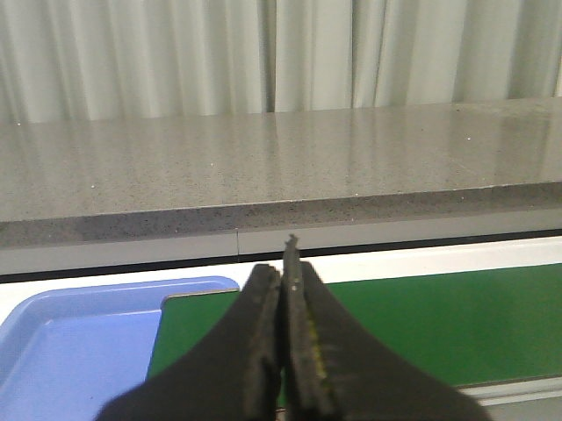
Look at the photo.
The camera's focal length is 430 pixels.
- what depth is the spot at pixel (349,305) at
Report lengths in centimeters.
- 43.2 cm
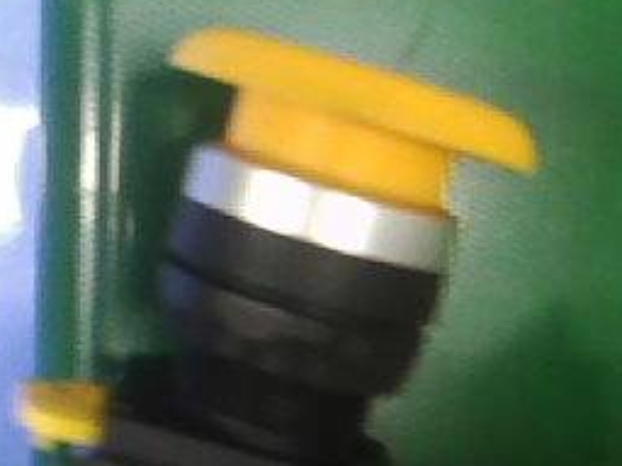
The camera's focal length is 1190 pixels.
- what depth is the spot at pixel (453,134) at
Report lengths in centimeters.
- 11.8 cm
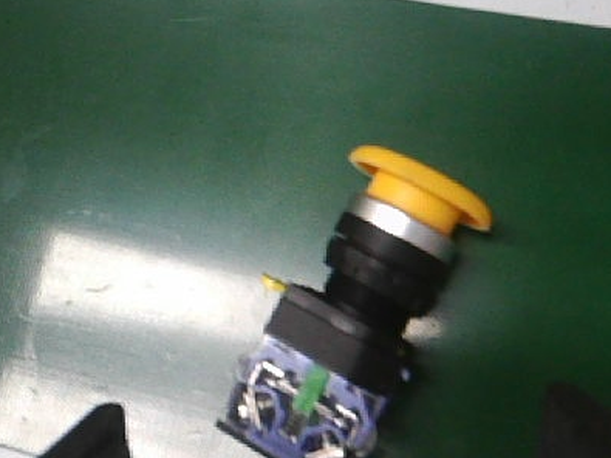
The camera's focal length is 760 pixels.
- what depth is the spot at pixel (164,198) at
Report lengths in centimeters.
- 22.5 cm
